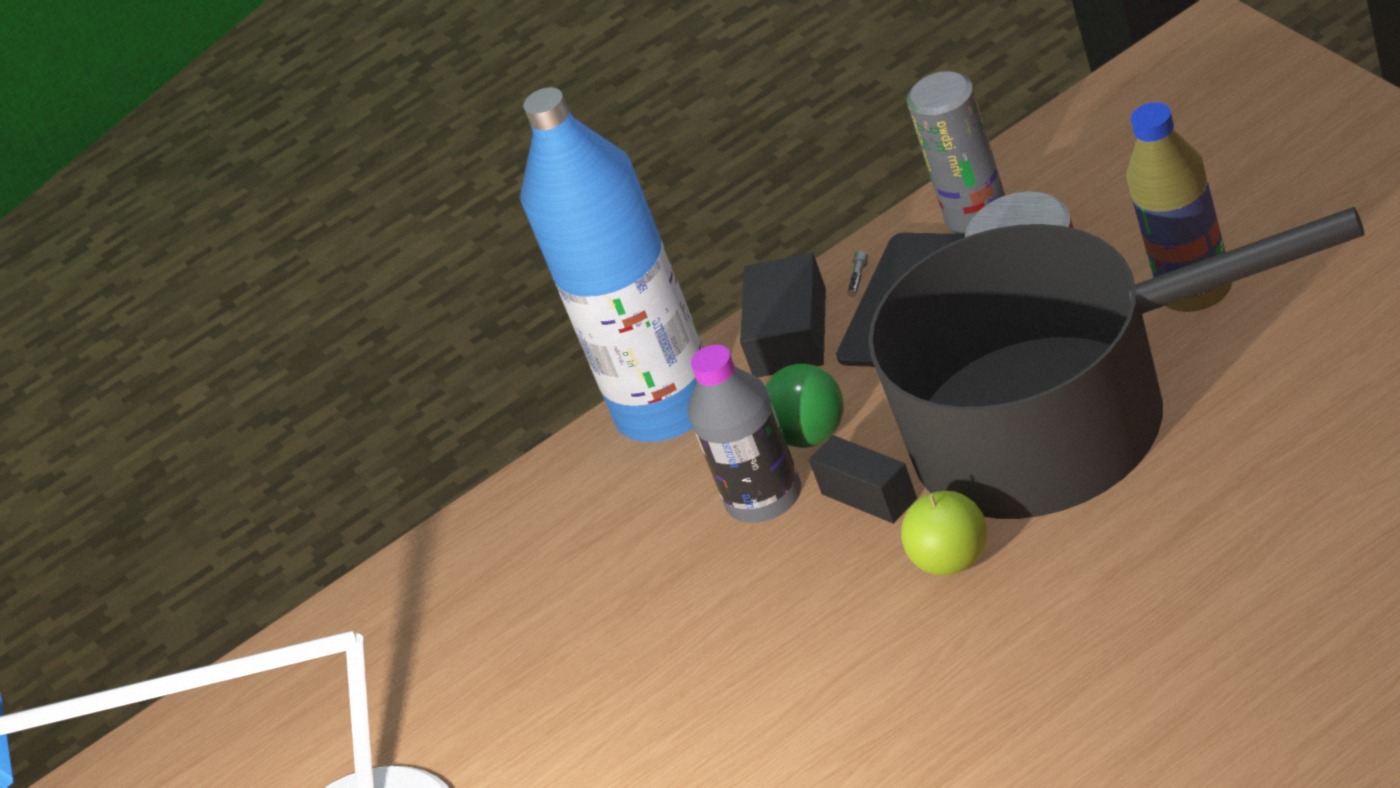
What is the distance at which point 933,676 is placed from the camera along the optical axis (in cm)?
238.3

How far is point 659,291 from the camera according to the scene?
101.46 inches

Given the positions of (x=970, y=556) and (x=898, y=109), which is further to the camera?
(x=898, y=109)

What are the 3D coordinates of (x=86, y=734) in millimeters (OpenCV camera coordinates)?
(-728, 404, 4009)

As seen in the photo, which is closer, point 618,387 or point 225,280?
point 618,387

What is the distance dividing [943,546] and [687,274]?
6.341 ft

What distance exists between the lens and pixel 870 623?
8.005 ft

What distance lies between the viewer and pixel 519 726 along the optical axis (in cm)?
246.7

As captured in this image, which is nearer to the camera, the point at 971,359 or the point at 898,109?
the point at 971,359

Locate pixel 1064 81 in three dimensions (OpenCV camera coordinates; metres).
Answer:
(0.474, -0.406, 4.388)

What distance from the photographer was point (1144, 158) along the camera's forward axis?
2507 millimetres

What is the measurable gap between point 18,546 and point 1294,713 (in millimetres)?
2409

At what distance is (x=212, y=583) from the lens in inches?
163.20

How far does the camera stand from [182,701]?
259.4 centimetres

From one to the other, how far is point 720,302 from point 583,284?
67.38 inches

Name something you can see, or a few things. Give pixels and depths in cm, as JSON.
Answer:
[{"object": "bottle", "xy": [741, 438], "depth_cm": 249.7}]

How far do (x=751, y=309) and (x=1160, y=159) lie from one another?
364 mm

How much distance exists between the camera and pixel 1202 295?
2.575 m
